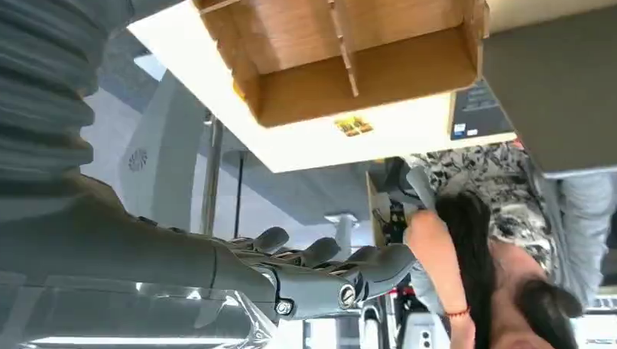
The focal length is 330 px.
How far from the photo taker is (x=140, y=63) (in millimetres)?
1401

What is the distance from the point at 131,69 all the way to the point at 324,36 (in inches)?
57.02

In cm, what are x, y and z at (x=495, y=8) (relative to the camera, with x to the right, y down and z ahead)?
(20.9, -18.6, 36.2)

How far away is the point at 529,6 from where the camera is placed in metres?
0.356

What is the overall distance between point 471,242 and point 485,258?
4.4 centimetres

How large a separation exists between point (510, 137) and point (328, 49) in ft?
1.554

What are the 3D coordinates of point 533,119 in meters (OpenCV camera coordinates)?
(0.174, -0.043, 0.252)

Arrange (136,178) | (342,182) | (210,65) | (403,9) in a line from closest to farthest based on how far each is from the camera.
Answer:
(403,9) < (210,65) < (136,178) < (342,182)

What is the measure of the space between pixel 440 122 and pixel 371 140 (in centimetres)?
12.7

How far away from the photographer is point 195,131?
1350 mm

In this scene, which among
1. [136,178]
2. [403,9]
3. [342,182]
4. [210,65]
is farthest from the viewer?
[342,182]

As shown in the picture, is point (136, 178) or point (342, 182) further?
point (342, 182)

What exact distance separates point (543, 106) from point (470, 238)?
0.574 metres

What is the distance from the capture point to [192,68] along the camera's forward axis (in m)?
0.442

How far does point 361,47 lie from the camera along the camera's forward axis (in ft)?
1.009

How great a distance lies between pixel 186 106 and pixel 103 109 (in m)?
0.686

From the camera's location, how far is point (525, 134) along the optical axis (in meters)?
0.242

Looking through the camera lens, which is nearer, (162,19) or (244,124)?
(162,19)

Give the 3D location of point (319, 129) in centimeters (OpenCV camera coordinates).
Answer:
(2.0, -8.0, 59.2)

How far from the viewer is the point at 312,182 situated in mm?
2642

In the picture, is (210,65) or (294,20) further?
(210,65)

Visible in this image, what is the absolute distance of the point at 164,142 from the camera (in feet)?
3.934

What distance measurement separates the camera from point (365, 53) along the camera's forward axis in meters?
0.307
